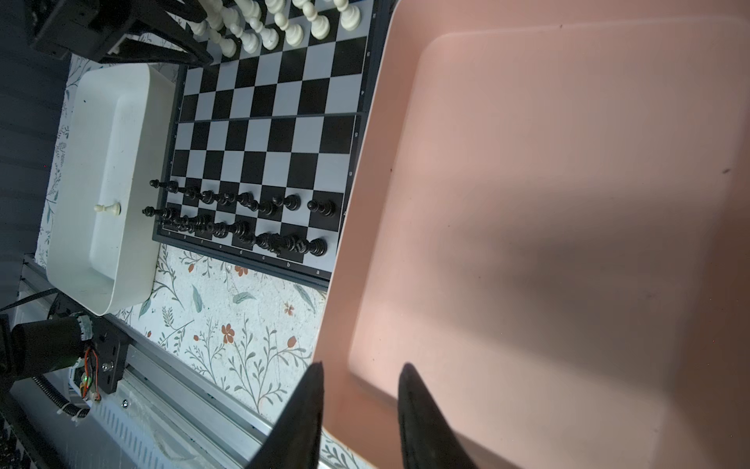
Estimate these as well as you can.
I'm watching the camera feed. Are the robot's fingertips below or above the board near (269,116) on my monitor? The robot's fingertips appear below the board near (269,116) in the picture.
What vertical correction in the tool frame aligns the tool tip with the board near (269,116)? Go 2.6 inches up.
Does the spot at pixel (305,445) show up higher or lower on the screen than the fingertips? In the image, the spot at pixel (305,445) appears lower than the fingertips.
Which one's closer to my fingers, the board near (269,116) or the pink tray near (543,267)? Closer one's the pink tray.
